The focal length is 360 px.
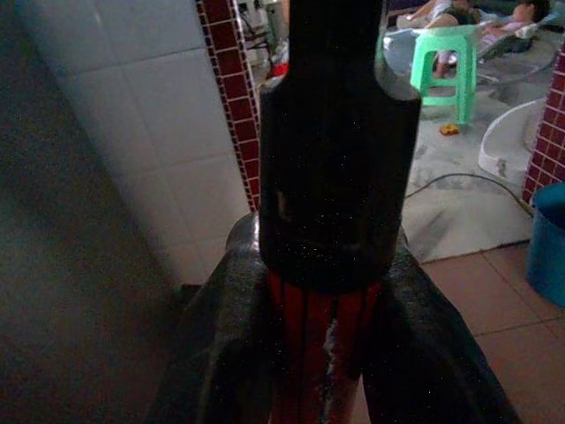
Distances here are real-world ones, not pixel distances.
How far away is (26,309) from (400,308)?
22.42 inches

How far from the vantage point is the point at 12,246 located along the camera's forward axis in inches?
18.89

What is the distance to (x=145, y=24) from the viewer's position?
695 mm

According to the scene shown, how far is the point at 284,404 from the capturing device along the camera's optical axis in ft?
0.26

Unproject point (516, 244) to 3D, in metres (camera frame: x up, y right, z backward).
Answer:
(-0.099, 0.722, -1.118)

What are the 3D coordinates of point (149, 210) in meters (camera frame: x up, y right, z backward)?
(0.005, -0.359, -0.948)

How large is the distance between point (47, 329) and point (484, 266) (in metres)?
1.09

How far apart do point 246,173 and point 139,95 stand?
29.4cm

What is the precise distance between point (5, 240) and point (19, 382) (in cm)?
18.0

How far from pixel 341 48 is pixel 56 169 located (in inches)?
26.42

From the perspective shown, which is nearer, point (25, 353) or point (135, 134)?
point (25, 353)

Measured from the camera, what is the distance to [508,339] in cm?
88.5

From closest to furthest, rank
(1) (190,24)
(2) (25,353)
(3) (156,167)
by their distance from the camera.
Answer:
(2) (25,353) → (1) (190,24) → (3) (156,167)

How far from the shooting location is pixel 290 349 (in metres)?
0.07

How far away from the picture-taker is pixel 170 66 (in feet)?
2.44

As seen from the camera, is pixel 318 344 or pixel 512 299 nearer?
pixel 318 344

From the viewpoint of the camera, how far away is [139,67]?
29.11 inches

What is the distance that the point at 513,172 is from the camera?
4.397ft

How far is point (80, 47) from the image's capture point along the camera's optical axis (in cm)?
71.0

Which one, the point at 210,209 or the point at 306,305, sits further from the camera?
the point at 210,209

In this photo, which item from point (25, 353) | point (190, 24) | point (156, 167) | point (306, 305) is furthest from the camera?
point (156, 167)

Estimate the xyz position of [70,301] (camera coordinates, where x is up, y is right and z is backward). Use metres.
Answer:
(-0.142, -0.344, -0.571)

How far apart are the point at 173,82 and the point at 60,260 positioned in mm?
418
